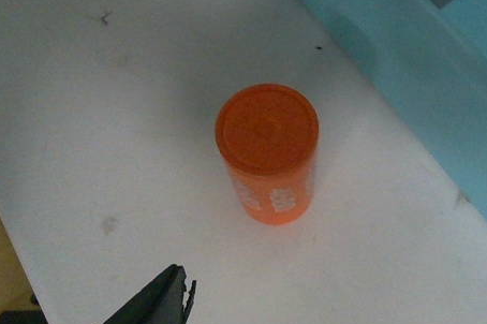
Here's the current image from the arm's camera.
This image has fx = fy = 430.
Query: will need to grip the cylinder, how wide is it
Result: 4.0 cm
Query: What's the camera's distance to the cylinder?
Result: 18.2 cm
